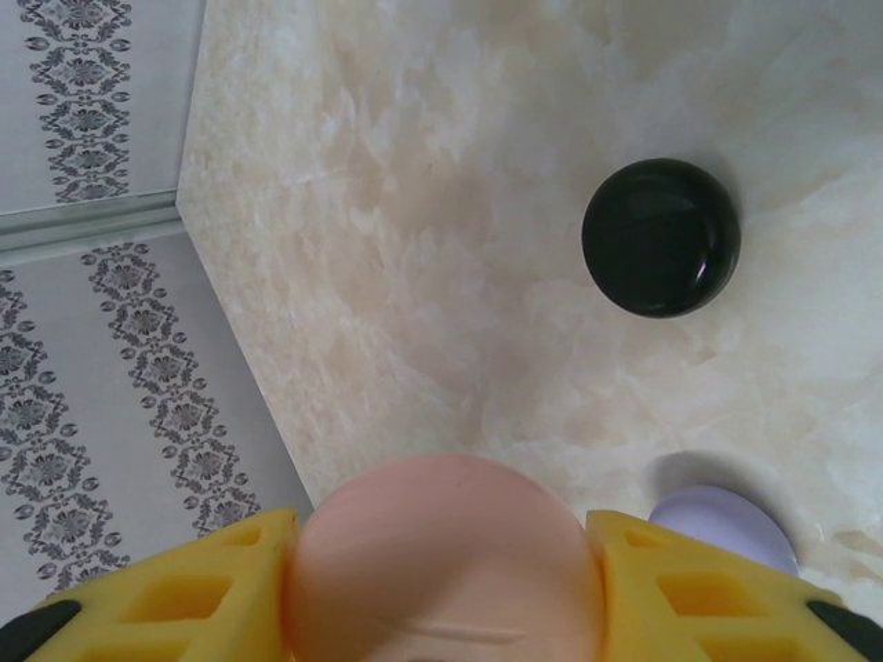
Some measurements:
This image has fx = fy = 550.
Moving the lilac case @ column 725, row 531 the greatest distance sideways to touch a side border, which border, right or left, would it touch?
Left.
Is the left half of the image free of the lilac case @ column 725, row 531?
Yes.
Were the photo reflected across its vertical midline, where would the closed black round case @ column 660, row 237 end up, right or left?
Left.
